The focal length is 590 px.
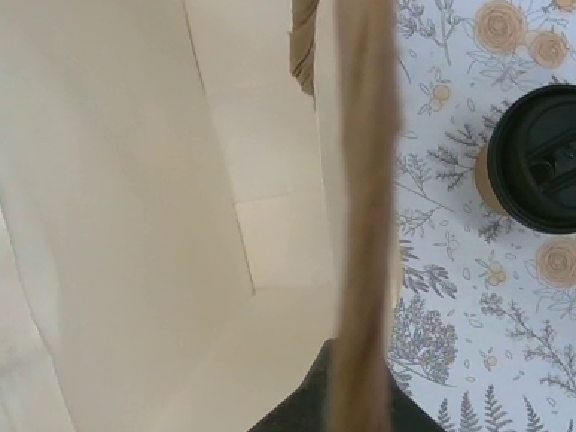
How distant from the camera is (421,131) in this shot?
0.435 meters

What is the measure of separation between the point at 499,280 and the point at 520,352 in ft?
0.192

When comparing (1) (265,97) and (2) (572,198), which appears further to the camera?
(1) (265,97)

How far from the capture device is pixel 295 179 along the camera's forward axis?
1.365 feet

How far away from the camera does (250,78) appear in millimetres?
407

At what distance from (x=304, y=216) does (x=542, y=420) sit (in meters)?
0.244

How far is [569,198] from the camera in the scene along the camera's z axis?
1.069ft

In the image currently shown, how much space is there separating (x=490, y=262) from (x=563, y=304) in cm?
6.7

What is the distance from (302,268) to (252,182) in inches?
2.78

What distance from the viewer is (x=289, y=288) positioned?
1.393ft

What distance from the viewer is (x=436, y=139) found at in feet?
1.426

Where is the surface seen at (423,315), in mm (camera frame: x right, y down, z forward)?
(103, 75, 431)

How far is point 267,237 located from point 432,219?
0.406 ft

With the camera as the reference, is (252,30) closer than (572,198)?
No

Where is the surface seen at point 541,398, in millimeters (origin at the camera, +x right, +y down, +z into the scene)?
(197, 141, 425)

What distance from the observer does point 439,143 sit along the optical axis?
435 mm

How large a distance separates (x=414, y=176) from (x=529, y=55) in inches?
4.94

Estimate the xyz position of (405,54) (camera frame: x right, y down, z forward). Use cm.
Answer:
(8.7, -11.8, 43.7)

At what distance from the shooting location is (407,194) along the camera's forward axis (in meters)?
0.435

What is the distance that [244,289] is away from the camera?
16.22 inches
